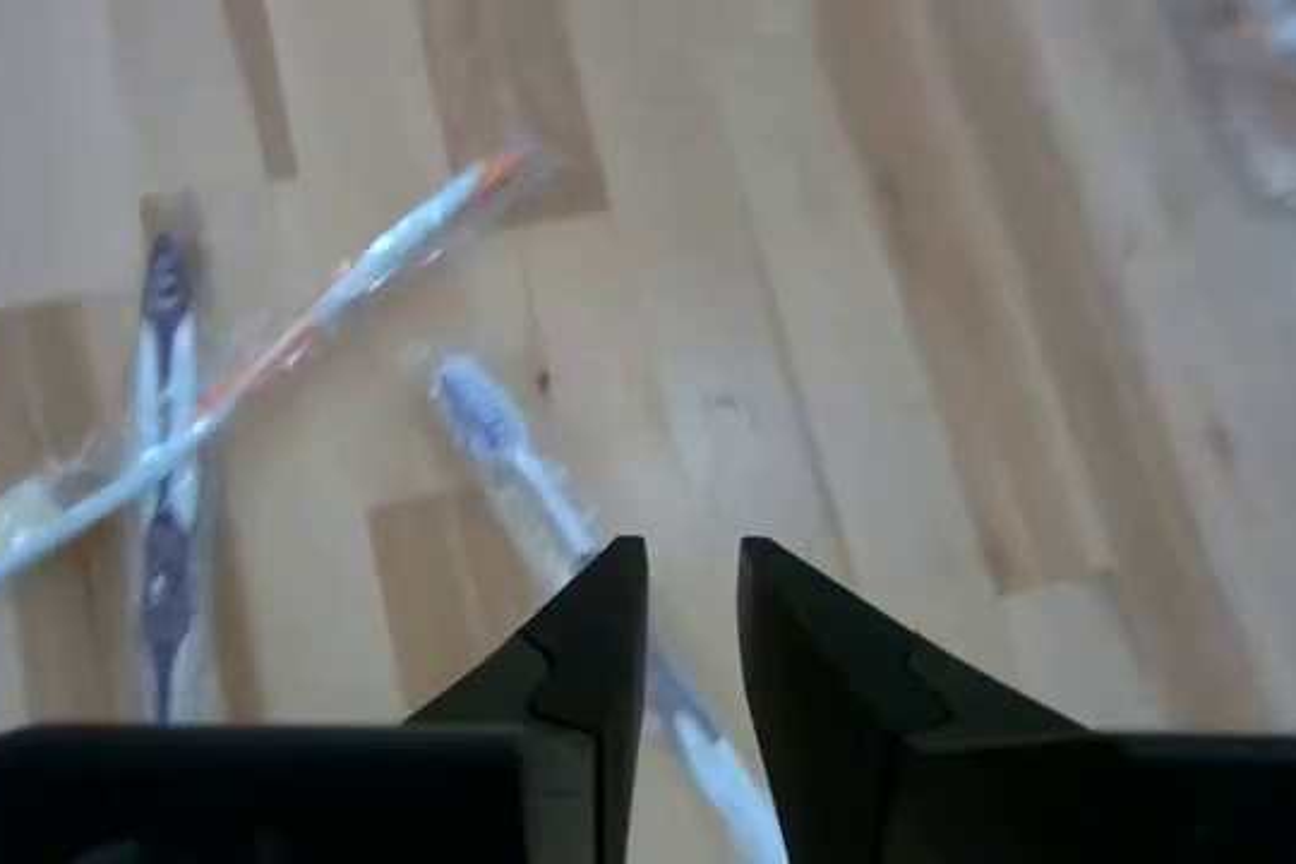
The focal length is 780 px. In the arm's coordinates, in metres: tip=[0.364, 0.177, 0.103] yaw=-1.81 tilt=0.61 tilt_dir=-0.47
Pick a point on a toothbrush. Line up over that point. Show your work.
Toothbrush: at (25, 524)
Where the gripper would land: (594, 593)
Gap right in the picture ~ -0.135 m
Gap up in the picture ~ 0.014 m
Picture right, in the arm's axes = (cos(yaw), sin(yaw)) = (cos(-1.81), sin(-1.81)) = (-0.237, -0.972)
Picture up, in the arm's axes = (-sin(yaw), cos(yaw)) = (0.972, -0.237)
Move = gap right * picture right + gap up * picture up = -0.135 * (-0.237, -0.972) + 0.014 * (0.972, -0.237) = (0.046, 0.128) m
Target = tip + move = (0.364, 0.177) + (0.046, 0.128) = (0.410, 0.305) m
Length of the move = sqrt(0.046**2 + 0.128**2) = 0.136 m
Lined up before the move (within 0.02 m)? 0.136 >= 0.02, so no
